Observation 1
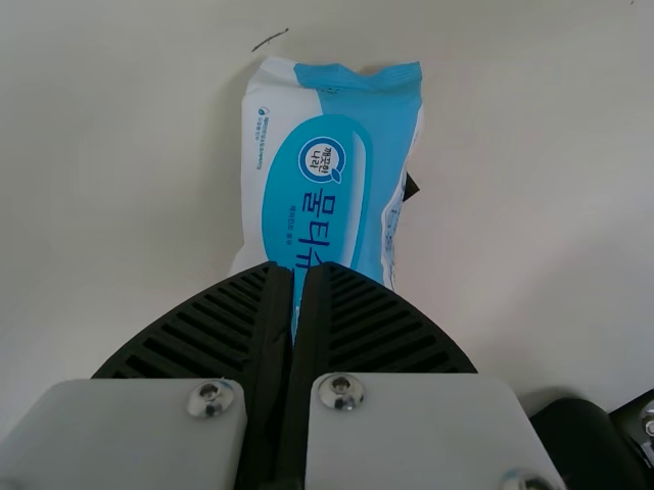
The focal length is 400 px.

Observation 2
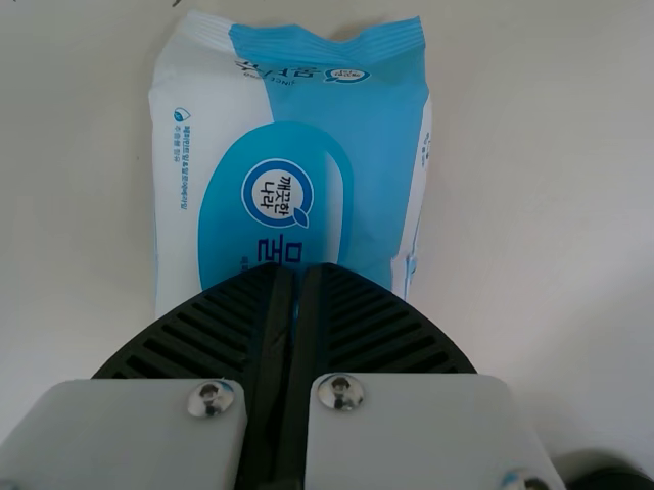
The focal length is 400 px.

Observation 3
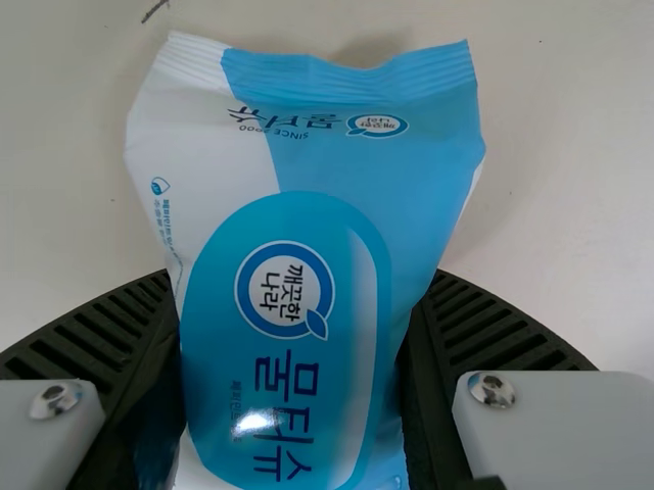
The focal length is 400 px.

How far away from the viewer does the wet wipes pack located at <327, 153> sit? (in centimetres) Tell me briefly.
Around 8.6 centimetres.

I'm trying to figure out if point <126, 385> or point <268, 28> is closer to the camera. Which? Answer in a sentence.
The closer one is point <126, 385>.

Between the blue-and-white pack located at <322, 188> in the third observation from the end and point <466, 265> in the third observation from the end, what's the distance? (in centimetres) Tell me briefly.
~9.9 centimetres

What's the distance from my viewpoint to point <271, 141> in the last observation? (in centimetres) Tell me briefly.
8.7 centimetres or so.

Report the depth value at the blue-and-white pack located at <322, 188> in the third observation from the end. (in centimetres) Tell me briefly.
17.0 centimetres, roughly.

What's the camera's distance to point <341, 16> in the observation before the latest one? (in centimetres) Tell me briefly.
13.9 centimetres.

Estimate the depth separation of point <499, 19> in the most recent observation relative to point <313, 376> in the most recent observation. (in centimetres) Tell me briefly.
Around 2.3 centimetres, I think.

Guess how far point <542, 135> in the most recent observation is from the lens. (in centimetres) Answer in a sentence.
It's roughly 12.0 centimetres from the lens.

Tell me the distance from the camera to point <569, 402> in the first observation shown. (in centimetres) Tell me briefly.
Looks like 21.6 centimetres.

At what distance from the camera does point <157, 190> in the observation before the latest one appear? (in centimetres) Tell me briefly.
Looks like 11.7 centimetres.

